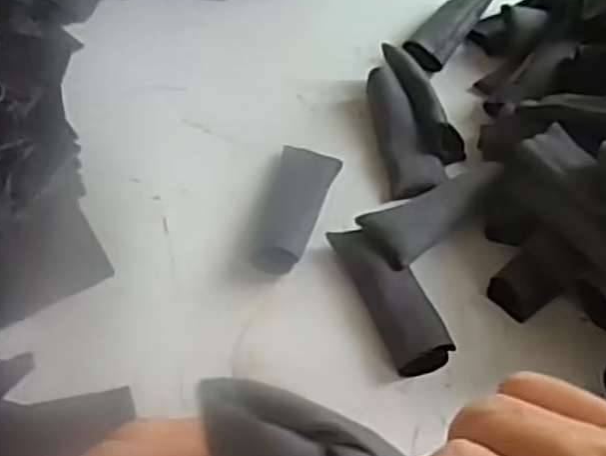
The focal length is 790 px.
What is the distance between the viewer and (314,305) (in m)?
0.487

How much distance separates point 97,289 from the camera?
1.573 feet

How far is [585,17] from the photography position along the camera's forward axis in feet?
1.938

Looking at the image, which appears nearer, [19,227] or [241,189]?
[19,227]

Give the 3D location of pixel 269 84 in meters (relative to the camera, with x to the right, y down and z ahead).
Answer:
(-0.026, -0.111, 0.620)

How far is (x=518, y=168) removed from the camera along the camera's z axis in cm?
49.9

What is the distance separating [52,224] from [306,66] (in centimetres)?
24.5

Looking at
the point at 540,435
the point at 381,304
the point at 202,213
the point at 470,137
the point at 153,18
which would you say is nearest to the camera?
the point at 540,435

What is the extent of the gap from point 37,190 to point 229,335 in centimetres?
15.8

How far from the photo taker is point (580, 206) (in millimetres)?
456

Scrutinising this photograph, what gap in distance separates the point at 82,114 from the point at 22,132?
51 millimetres

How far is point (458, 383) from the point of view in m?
0.457

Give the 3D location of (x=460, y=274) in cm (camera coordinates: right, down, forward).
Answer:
(10.1, 3.0, 50.5)

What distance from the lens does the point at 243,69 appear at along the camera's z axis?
24.81 inches

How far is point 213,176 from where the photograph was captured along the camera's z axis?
553 millimetres

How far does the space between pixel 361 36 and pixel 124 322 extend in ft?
1.070

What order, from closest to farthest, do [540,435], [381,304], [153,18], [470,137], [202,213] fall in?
[540,435] < [381,304] < [202,213] < [470,137] < [153,18]

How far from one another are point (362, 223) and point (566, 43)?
23.8 cm

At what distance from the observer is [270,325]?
47.7cm

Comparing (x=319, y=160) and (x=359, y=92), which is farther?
(x=359, y=92)

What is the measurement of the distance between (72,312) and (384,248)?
0.190m

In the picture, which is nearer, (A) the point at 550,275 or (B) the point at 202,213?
(A) the point at 550,275

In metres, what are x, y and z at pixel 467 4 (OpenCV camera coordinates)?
(0.136, -0.184, 0.659)
